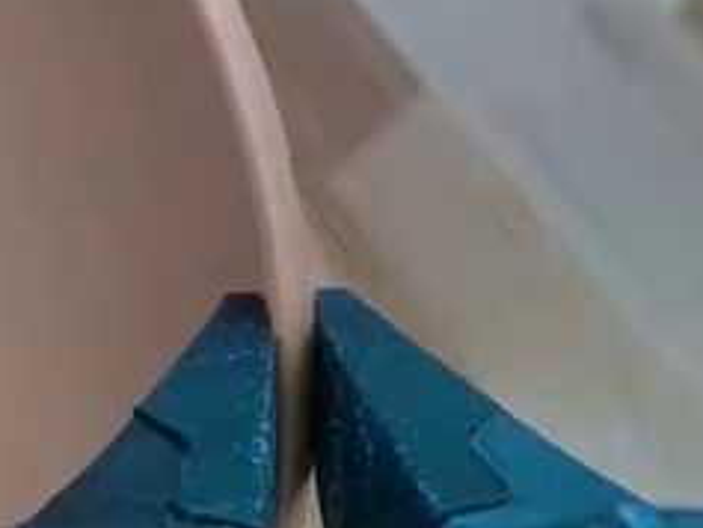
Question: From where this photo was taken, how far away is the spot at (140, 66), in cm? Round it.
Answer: The spot at (140, 66) sits about 11 centimetres away.

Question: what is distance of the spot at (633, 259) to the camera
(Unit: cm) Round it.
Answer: 20 centimetres from the camera.

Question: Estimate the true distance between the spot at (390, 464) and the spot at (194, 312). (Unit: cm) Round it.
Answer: That's roughly 5 centimetres.

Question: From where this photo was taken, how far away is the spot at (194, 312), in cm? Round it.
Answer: About 12 centimetres from the camera.

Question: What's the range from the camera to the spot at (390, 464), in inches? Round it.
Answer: Roughly 3 inches.

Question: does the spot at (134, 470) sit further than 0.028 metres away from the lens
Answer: yes

